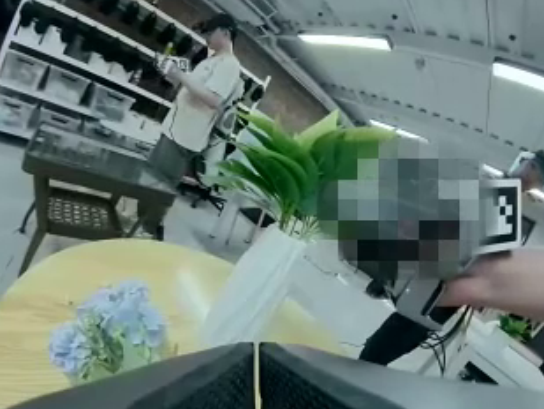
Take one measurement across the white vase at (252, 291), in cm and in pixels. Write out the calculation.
Physical size ~ 6.3 cm
Opposite edges: (229, 278), (277, 307)
Size in the image = sqrt((277 - 229)**2 + (307 - 278)**2) = 56 px
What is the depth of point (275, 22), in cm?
337.4
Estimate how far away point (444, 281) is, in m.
0.22
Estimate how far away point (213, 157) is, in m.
1.79
